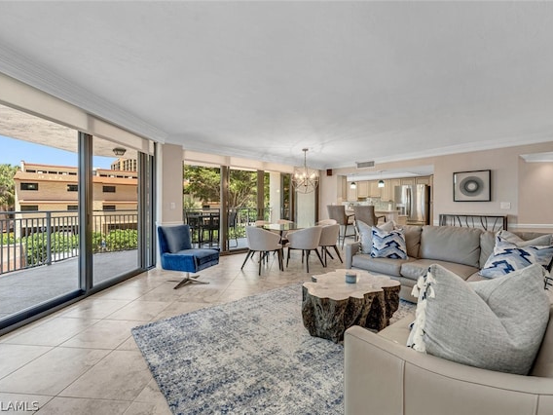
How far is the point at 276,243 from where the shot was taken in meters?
4.72

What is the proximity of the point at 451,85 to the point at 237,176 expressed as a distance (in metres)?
6.34

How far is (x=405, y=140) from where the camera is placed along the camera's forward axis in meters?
5.13

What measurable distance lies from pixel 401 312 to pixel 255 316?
158cm

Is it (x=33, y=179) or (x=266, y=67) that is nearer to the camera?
(x=266, y=67)

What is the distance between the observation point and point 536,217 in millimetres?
4920

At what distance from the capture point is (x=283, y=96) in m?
3.10

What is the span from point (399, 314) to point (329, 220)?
3.54m

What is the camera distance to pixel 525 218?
4.89m

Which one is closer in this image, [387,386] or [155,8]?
[387,386]

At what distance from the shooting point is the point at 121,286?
385 centimetres

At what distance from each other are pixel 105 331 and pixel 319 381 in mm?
1992

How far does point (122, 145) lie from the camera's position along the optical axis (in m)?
4.09

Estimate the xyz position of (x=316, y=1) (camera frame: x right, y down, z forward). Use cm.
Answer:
(24, -123, 163)

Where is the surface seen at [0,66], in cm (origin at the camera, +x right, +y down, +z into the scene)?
(-225, -115, 227)

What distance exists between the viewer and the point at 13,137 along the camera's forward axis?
12.3 feet

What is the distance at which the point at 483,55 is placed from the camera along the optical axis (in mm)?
2161

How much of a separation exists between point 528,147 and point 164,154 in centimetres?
647

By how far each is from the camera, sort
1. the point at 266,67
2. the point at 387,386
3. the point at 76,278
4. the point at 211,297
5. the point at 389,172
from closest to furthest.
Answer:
the point at 387,386
the point at 266,67
the point at 211,297
the point at 76,278
the point at 389,172

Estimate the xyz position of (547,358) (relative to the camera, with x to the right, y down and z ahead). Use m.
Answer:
(0.85, 0.48, 0.84)

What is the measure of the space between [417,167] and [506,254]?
423 centimetres

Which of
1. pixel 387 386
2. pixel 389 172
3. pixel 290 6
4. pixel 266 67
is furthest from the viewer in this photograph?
pixel 389 172

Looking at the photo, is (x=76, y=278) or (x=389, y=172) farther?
(x=389, y=172)
